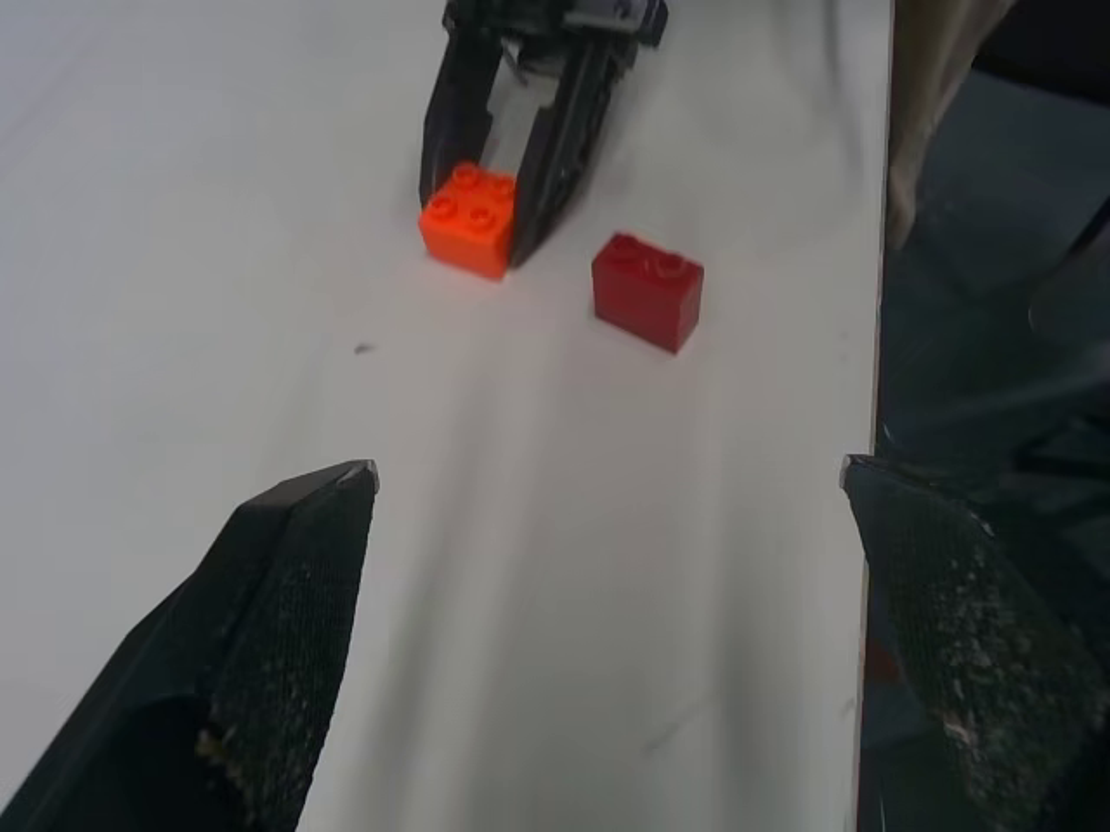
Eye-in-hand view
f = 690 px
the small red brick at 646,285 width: 1.4 inches
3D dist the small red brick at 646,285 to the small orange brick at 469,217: 2.8 inches
